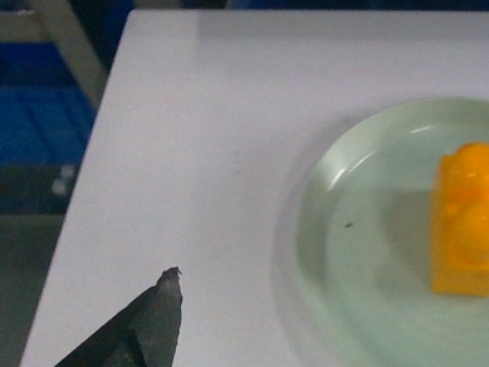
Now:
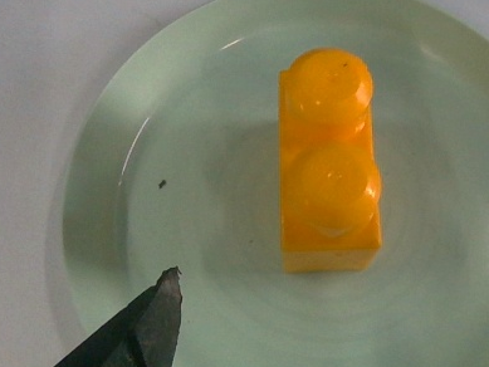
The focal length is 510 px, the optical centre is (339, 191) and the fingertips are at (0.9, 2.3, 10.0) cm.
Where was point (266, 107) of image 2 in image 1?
[419, 180]
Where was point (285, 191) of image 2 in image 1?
[449, 229]
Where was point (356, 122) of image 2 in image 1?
out of view
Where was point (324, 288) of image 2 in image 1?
[459, 306]
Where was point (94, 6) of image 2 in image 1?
[305, 106]
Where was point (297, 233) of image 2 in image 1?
[454, 257]
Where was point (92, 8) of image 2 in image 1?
[303, 106]
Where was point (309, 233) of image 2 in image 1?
[463, 257]
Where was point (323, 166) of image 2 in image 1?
[479, 212]
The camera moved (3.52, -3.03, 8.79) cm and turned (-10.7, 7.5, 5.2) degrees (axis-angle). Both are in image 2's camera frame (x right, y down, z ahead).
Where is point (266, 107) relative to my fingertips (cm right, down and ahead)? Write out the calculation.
Same point in image 1: (419, 180)
Lens distortion: small
Without the rotation = (419, 180) rotated by (10.7, -7.5, -5.2) degrees = (347, 80)
Parallax in x = 347 − 266 = 81 px
Pixels from centre = 347 − 339 = 8 px
Depth = (focal length × move right − pixels from centre × move ahead) / parallax = (510 × 3.52 − 8 × 8.79) / 81 = (1795.2 − 70.32) / 81 = 1724.88 / 81 = 21.3 cm
Right of the camera = (x − centre x) × depth / focal length = (266 − 339) × 21.3 / 510 = -3.0 cm
Down from the camera = (y − centre y) × depth / focal length = (107 − 191) × 21.3 / 510 = -3.5 cm
From the fingertips = (right, down, depth) − fingertips = (-3.0, -3.5, 21.3) − (0.9, 2.3, 10.0) = (-3.9, -5.8, 11.3) cm
Would closing now pinch that exact spot? no
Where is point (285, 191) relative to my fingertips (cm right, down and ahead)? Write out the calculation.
Same point in image 1: (449, 229)
Lens distortion: small
Without the rotation = (449, 229) rotated by (10.7, -7.5, -5.2) degrees = (380, 127)
Parallax in x = 380 − 285 = 95 px
Pixels from centre = 380 − 339 = 41 px
Depth = (focal length × move right − pixels from centre × move ahead) / parallax = (510 × 3.52 − 41 × 8.79) / 95 = (1795.2 − 360.39) / 95 = 1434.81 / 95 = 15.1 cm
Right of the camera = (x − centre x) × depth / focal length = (285 − 339) × 15.1 / 510 = -1.6 cm
Down from the camera = (y − centre y) × depth / focal length = (191 − 191) × 15.1 / 510 = 0.0 cm
From the fingertips = (right, down, depth) − fingertips = (-1.6, 0.0, 15.1) − (0.9, 2.3, 10.0) = (-2.5, -2.3, 5.1) cm
Would closing now pinch that exact spot? no
